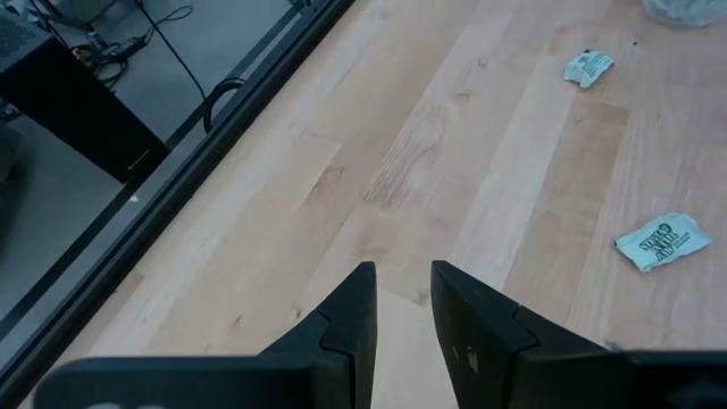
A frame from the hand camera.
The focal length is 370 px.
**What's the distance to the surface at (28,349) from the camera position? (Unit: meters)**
0.297

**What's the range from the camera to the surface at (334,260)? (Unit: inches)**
12.2

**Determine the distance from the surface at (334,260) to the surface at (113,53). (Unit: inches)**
103.9

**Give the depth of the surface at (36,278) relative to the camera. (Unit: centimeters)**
143.6

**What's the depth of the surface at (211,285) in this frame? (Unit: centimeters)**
31.8

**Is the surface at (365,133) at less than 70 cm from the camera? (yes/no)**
yes

